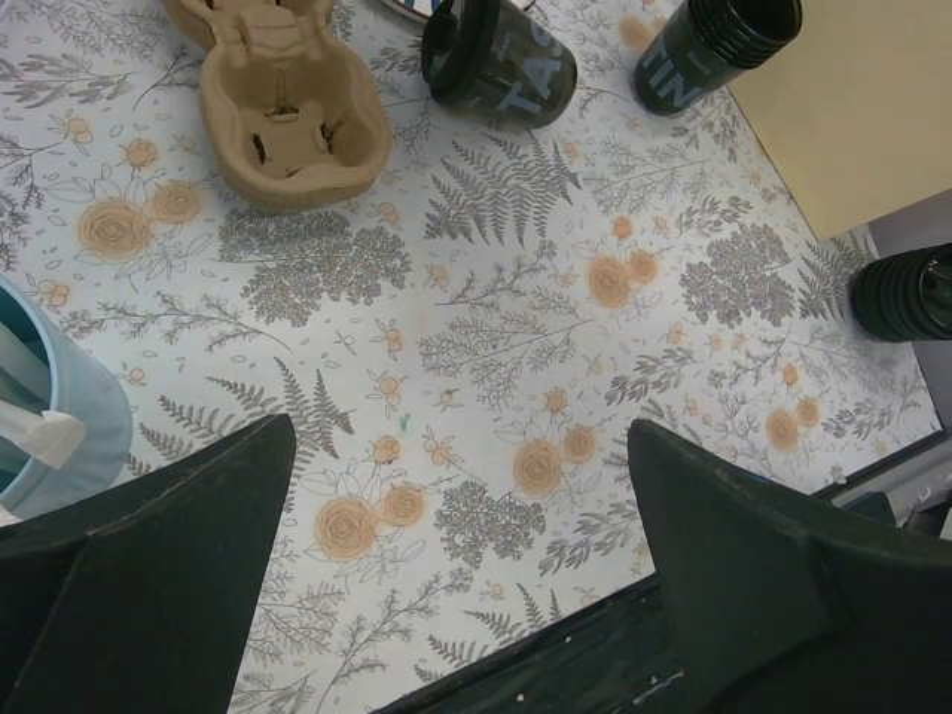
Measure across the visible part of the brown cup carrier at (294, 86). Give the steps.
Real size ≈ 10.7 cm
Opposite edges: (204, 117), (364, 63)
Size in pixels = √((364 − 204)² + (117 − 63)²) = 169 px
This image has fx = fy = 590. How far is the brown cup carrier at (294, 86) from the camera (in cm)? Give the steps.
Distance = focal length × real size / size in pixels = 590 × 10.7 / 169 = 37.4 cm
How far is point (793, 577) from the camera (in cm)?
7.5
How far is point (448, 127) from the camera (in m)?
0.468
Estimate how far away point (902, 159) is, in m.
0.513
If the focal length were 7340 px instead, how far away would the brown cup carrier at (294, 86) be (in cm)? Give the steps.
Distance = focal length × real size / size in pixels = 7340 × 10.7 / 169 = 464.7 cm
